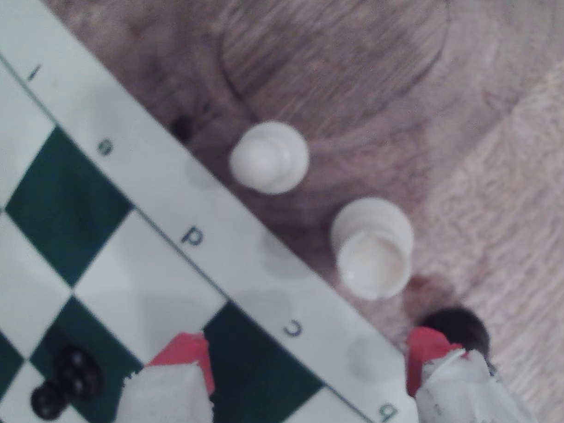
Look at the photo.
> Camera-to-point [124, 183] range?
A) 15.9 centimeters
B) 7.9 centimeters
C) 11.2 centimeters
A
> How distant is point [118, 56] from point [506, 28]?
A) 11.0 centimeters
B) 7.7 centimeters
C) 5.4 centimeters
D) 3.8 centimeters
A
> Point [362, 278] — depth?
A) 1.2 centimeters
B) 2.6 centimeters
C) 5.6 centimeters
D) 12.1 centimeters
D
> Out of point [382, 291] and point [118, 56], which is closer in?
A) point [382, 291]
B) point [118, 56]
A
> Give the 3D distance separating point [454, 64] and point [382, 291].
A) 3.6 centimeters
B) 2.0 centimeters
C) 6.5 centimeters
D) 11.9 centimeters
C
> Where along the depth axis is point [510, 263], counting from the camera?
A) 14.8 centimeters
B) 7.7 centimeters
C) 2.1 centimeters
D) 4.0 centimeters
A
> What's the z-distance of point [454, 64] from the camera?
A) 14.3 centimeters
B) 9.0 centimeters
A
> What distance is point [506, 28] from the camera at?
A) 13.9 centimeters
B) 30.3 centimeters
A
